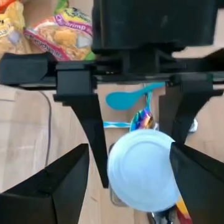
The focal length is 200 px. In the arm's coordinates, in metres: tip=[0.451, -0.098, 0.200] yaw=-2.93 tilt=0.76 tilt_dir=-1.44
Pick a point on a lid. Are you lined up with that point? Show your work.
Lid: pixel (142, 168)
Spot straight below the gripper: (128, 149)
Gap right in the image ≈ 0.007 m
Gap up in the image ≈ -0.011 m
Image right, in the arm's axes = (cos(yaw), sin(yaw)) = (cos(-2.93), sin(-2.93)) = (-0.978, -0.210)
Image up, in the arm's axes = (-sin(yaw), cos(yaw)) = (0.210, -0.978)
Move = gap right · image right + gap up · image up = 0.007 · (-0.978, -0.210) + (-0.011) · (0.210, -0.978) = (-0.009, 0.009) m
Goal = tip + move = (0.451, -0.098) + (-0.009, 0.009) = (0.442, -0.089) m
Distance to move = √((-0.009)² + 0.009²) = 0.013 m
Lined up (within 0.02 m)? 0.013 < 0.02, so yes
